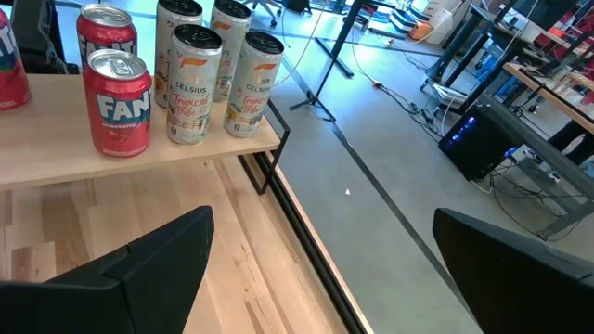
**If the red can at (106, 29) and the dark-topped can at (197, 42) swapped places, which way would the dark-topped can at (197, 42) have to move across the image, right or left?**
Left.

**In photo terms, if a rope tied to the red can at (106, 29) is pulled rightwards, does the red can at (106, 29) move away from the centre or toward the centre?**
Toward the centre.

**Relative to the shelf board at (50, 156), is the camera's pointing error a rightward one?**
Yes.

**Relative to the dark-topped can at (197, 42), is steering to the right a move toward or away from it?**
Away from.

